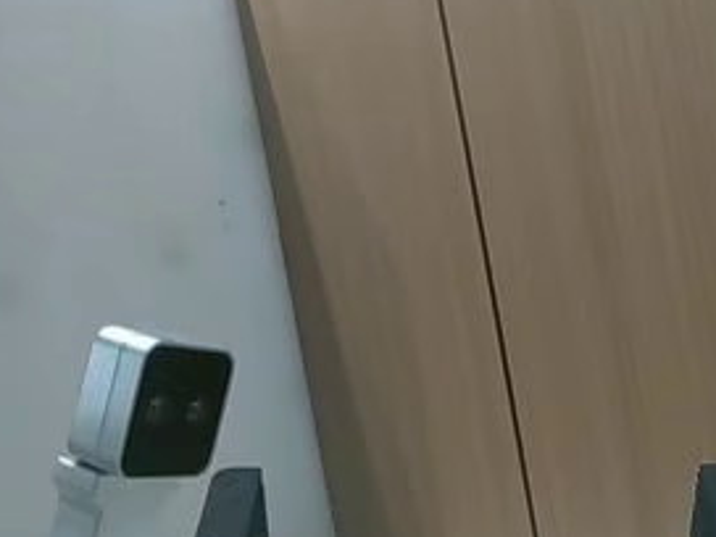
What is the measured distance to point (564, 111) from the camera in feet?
1.902

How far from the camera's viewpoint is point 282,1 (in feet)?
2.943

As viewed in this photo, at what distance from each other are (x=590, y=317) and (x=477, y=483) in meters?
0.203

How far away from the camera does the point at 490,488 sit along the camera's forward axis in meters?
0.728

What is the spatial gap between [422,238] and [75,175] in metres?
0.339

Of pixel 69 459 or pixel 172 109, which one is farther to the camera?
pixel 172 109

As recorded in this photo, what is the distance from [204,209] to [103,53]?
16.2 cm

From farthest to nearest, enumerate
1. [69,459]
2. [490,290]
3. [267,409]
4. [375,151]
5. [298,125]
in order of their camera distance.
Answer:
[267,409]
[298,125]
[375,151]
[490,290]
[69,459]

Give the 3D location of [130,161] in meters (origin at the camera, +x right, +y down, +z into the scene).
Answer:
(-0.201, -0.095, 0.933)

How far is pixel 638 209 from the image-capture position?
539 millimetres

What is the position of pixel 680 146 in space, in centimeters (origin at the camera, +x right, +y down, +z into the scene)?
(15.9, -6.0, 50.3)

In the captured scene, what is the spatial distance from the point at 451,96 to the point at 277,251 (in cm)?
34.7

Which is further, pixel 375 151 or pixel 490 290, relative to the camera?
pixel 375 151

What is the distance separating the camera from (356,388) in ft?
2.956

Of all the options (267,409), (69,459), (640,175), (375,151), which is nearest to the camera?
(69,459)

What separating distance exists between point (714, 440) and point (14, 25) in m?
0.675

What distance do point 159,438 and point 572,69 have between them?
1.142ft

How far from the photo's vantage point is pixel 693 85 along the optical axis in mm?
488

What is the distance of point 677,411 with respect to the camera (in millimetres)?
539

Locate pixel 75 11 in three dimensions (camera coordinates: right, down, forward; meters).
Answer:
(-0.246, -0.225, 0.919)

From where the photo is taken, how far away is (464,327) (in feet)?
2.371

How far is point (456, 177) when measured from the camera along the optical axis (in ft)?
2.278
